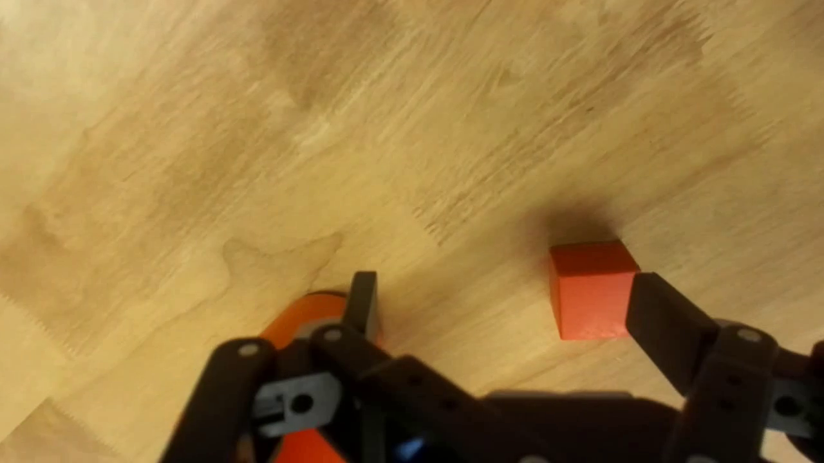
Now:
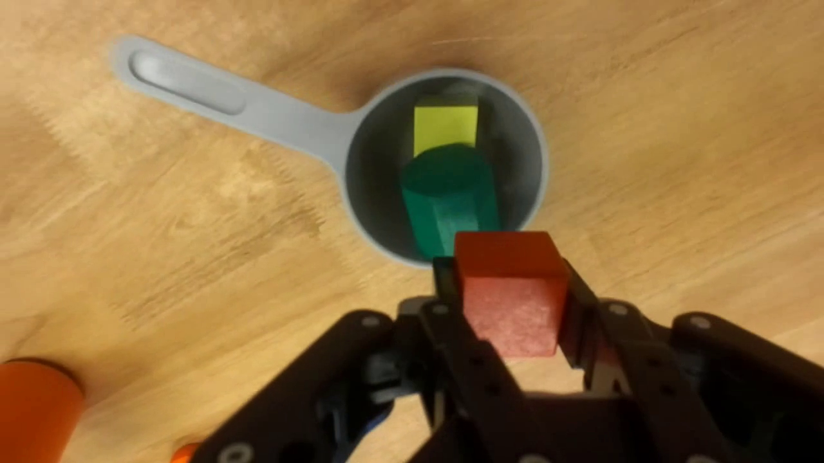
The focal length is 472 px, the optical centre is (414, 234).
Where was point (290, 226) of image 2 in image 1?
[656, 54]
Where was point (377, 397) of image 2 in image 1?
on the gripper
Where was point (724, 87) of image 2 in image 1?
out of view
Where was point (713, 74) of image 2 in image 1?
out of view
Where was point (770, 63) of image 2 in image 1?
out of view
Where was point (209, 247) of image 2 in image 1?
[540, 108]
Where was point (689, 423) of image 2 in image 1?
on the gripper
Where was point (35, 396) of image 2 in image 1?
hidden
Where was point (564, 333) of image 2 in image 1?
on the gripper
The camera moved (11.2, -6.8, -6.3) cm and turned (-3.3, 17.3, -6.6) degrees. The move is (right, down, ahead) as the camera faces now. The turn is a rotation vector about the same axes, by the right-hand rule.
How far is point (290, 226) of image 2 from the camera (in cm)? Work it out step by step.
Same point in image 1: (656, 54)
Lens distortion: small
With the camera's turn undone = (656, 54) rotated by (3.3, -17.3, 6.6) degrees = (517, 62)
Parallax in x = 517 - 290 = 227 px
Pixels from centre = 517 - 414 = 103 px
Depth = (focal length × move right - pixels from centre × move ahead) / parallax = (472 × 11.2 - 103 × (-6.3)) / 227 = (5286.4 - (-648.9)) / 227 = 5935.3 / 227 = 26.1 cm
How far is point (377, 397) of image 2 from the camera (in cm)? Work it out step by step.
Same point in image 1: it moves with the camera, so can't triangulate
Depth by eye ≈ 11.9 cm
